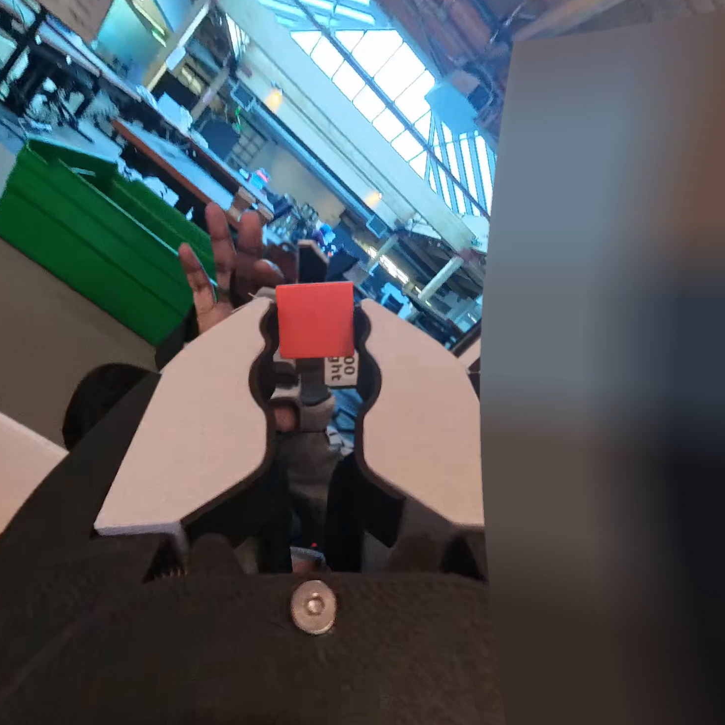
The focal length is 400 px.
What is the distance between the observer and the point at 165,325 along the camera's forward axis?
1.315ft

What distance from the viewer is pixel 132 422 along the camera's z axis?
77 mm

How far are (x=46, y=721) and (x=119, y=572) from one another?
0.055 feet

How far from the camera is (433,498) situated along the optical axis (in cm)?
7.0

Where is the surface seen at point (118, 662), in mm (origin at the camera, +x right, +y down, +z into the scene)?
(-28, 34, 45)

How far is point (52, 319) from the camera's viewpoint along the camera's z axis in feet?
1.049

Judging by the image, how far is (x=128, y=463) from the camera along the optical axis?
69mm

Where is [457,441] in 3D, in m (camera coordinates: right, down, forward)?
(0.018, 0.015, 0.080)

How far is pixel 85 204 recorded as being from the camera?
338 millimetres

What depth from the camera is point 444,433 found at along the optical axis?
0.267ft

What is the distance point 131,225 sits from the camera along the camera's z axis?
13.77 inches

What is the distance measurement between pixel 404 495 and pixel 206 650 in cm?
3.6

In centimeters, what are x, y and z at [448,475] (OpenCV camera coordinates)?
(1.5, 1.9, 7.4)

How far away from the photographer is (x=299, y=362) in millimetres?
263
